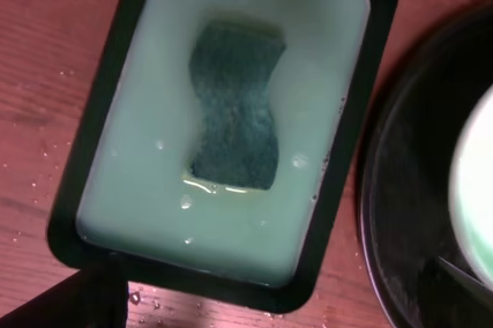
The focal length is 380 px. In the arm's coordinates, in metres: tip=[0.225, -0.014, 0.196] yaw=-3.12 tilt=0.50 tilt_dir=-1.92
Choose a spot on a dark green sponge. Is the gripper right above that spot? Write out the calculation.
Dark green sponge: pixel (237, 107)
Spot straight below the gripper: (221, 187)
Gap right in the image ≈ 0.011 m
Gap up in the image ≈ 0.061 m
Image right, in the arm's axes = (cos(yaw), sin(yaw)) = (cos(-3.12), sin(-3.12)) = (-1.000, -0.022)
Image up, in the arm's axes = (-sin(yaw), cos(yaw)) = (0.022, -1.000)
Move = gap right * image right + gap up * image up = 0.011 * (-1.000, -0.022) + 0.061 * (0.022, -1.000) = (-0.010, -0.061) m
Target = tip + move = (0.225, -0.014) + (-0.010, -0.061) = (0.215, -0.075) m
Distance to move = sqrt((-0.010)^2 + (-0.061)^2) = 0.062 m
Lined up (within 0.02 m)? 0.062 >= 0.02, so no
